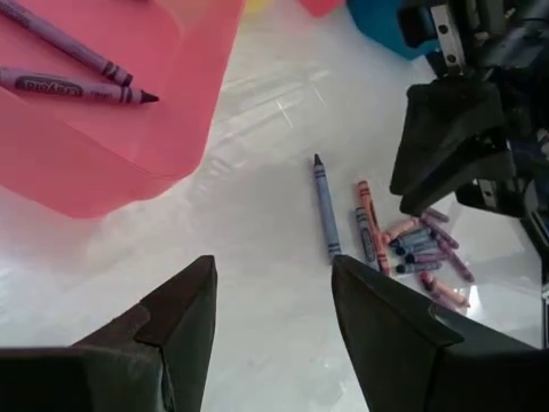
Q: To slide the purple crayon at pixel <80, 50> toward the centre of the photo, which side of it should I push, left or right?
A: left
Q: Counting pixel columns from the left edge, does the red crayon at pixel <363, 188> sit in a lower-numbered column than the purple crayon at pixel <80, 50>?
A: no
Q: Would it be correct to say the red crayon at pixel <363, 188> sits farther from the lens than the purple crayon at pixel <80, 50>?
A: yes
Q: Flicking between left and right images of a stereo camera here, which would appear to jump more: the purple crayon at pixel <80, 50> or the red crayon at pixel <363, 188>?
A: the purple crayon
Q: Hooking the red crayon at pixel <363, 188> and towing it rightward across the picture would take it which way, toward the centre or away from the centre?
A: away from the centre
